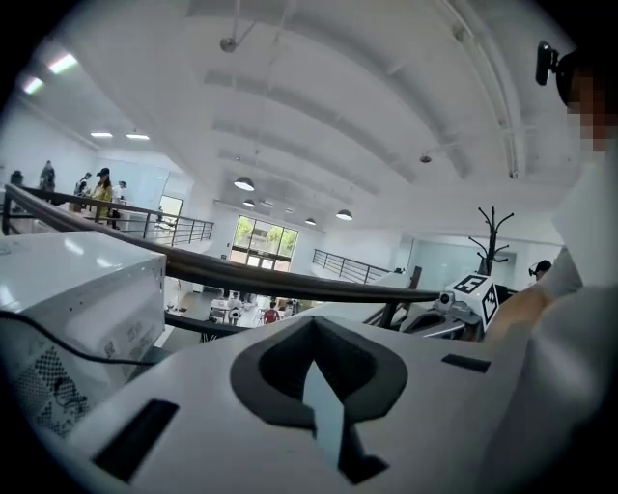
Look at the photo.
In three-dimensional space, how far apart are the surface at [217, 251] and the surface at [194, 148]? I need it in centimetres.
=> The distance is about 407.0 cm.
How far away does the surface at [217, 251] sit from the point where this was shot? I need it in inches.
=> It's about 215.4 in away.
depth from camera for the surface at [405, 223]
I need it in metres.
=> Looks like 3.824 m.
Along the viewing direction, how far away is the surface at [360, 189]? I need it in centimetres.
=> Somewhere near 449.5 cm.
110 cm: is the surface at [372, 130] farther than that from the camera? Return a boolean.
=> True
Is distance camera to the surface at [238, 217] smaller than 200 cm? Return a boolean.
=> False
